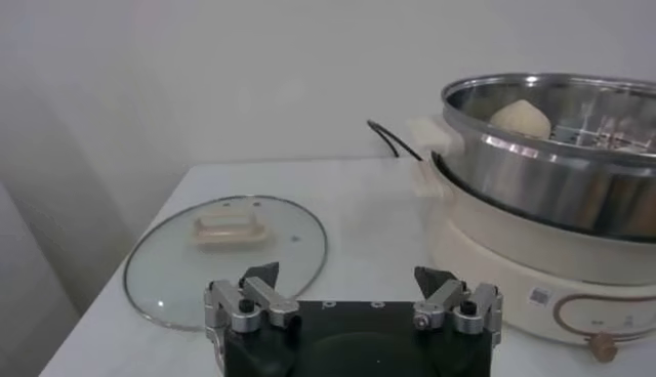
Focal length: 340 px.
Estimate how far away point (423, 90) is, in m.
0.688
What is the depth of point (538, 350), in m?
0.352
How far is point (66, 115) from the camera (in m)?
0.691
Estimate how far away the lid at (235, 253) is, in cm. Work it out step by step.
Real span ≈ 28.5 cm
Endpoints: (126, 294), (320, 222)
Apparent span = √((320 − 126)² + (294 − 222)²) = 207 px
Depth = focal length × real span ÷ apparent span = 340 × 28.5 ÷ 207 = 46.8 cm
